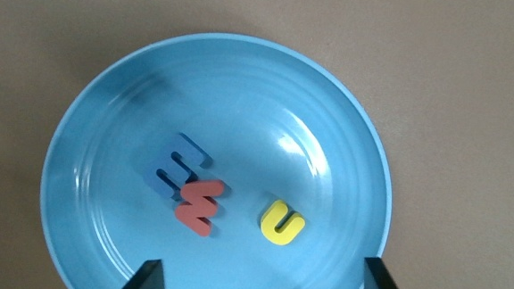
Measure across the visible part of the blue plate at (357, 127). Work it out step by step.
True size ≈ 19.3 cm
Opposite edges: (41, 192), (391, 192)
Size in pixels = 391 − 41 = 350 px
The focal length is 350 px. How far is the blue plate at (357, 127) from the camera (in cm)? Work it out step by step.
Distance from the camera = focal length × true size / size in pixels = 350 × 19.3 / 350 = 19.3 cm
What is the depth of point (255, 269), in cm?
22.0
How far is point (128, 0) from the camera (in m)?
0.196
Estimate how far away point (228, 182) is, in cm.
21.3
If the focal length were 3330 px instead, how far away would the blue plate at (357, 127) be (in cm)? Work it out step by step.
Distance from the camera = focal length × true size / size in pixels = 3330 × 19.3 / 350 = 183.6 cm
